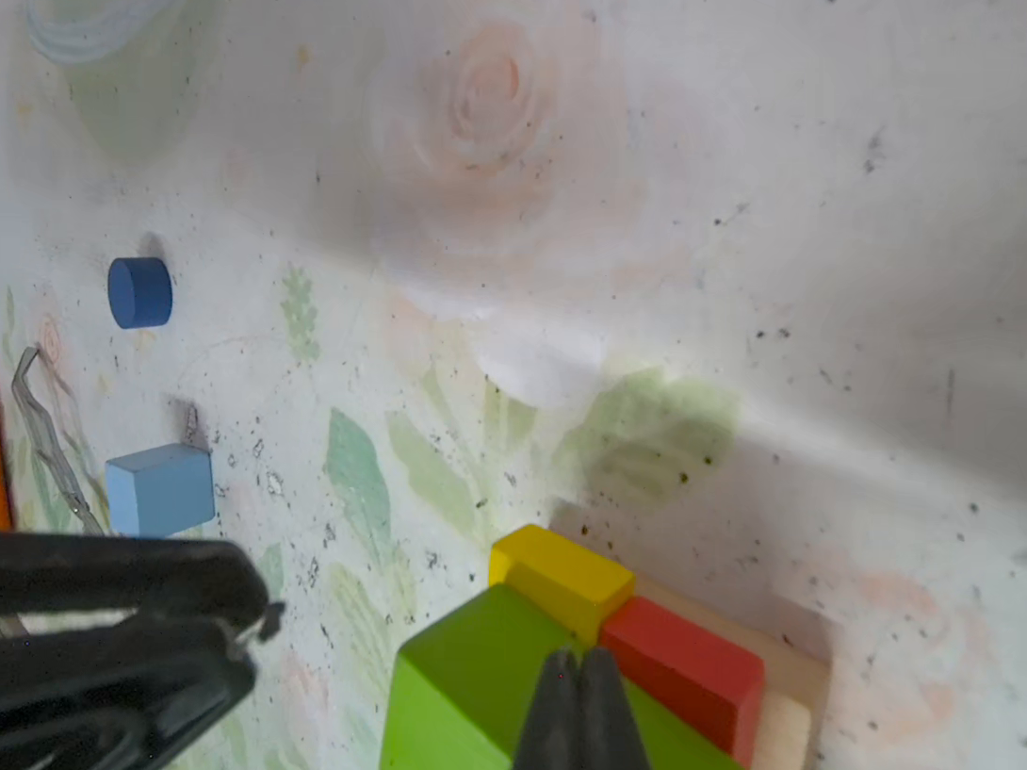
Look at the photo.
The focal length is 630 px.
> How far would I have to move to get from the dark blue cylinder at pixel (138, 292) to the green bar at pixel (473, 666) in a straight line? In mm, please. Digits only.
250
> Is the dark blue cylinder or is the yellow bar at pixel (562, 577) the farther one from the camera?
dark blue cylinder
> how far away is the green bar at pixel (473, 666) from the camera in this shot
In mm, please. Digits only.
118
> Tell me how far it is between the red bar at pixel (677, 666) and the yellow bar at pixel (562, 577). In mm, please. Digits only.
29
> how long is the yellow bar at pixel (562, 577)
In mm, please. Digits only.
31
